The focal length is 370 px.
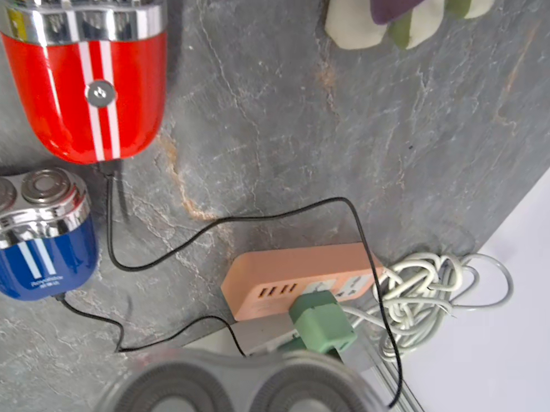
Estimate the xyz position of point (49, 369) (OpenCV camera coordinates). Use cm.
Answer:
(-19.1, 13.0, 29.3)

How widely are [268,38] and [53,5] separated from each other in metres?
0.10

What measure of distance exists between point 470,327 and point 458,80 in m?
0.54

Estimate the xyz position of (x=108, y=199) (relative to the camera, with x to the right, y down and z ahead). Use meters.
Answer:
(-0.091, -0.003, 0.195)

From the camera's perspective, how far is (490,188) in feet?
1.50

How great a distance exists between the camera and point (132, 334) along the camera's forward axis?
31.5 centimetres

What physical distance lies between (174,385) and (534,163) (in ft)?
1.68

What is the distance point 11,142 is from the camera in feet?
0.52

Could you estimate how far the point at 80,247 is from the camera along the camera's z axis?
7.01 inches

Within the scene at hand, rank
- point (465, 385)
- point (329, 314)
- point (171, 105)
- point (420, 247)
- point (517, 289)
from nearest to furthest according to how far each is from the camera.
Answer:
point (171, 105) < point (329, 314) < point (420, 247) < point (517, 289) < point (465, 385)

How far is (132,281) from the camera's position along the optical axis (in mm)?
266

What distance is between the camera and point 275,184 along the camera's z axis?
0.884 ft

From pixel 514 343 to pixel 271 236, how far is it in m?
0.53

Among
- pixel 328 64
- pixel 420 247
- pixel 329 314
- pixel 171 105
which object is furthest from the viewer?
pixel 420 247

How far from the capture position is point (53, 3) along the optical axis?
4.31 inches

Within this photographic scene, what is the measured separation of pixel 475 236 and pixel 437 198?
0.590ft

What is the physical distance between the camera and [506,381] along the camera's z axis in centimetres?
67.0

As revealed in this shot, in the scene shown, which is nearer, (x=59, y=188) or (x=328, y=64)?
(x=59, y=188)

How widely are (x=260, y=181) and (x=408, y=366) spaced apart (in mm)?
762

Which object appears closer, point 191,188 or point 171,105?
point 171,105

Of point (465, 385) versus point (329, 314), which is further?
point (465, 385)

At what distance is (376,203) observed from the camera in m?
0.36

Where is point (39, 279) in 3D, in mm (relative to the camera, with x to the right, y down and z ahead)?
(-120, 35, 177)
